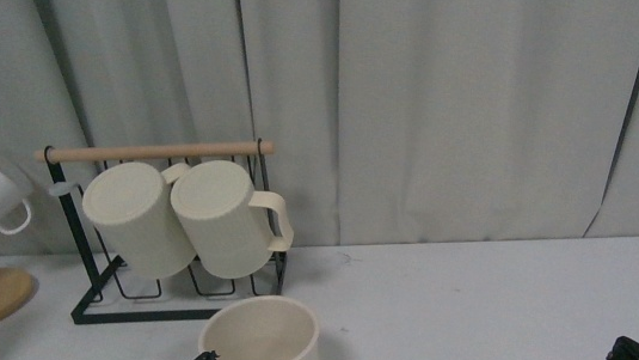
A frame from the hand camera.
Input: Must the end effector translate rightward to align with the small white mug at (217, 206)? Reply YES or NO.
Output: NO
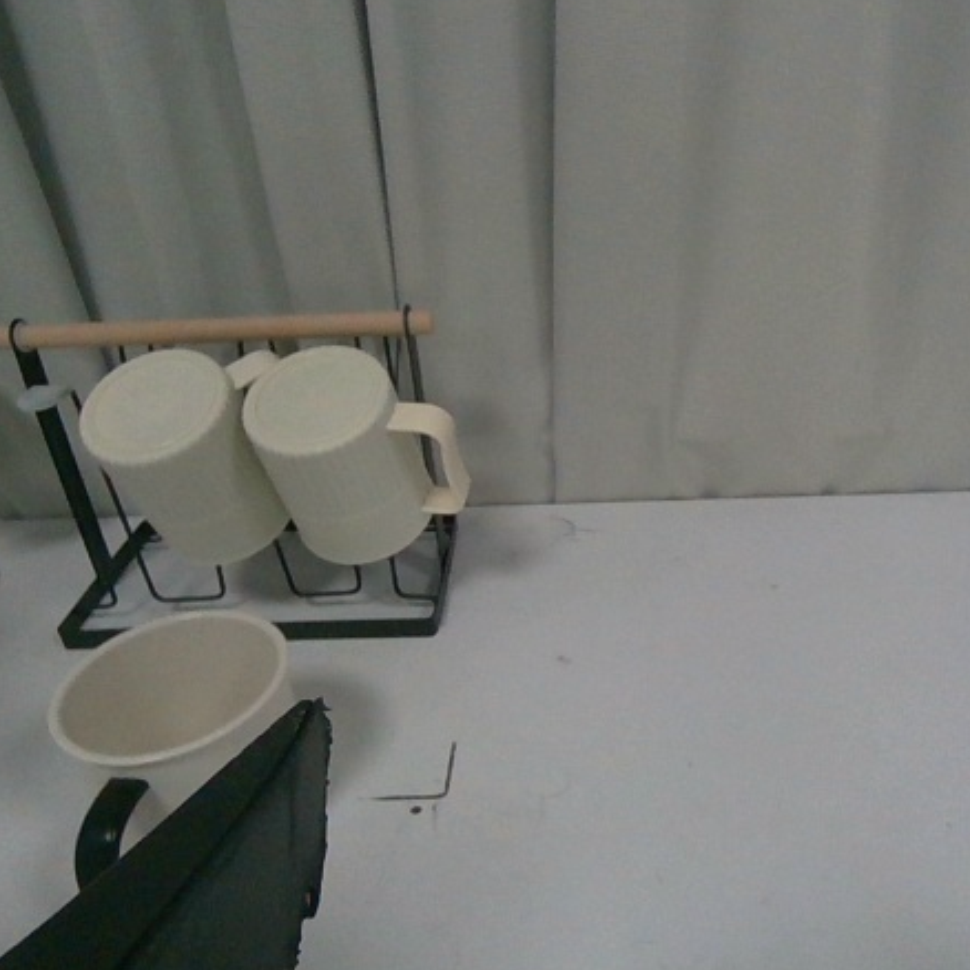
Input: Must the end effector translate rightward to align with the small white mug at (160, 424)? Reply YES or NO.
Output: NO
